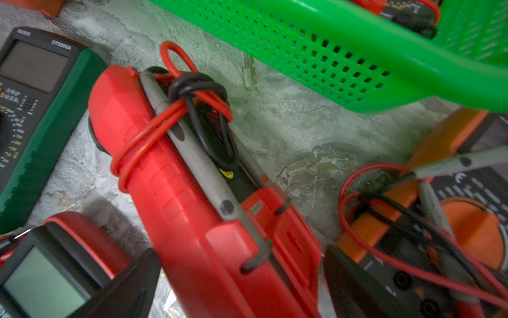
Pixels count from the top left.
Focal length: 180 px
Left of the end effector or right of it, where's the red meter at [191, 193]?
Left
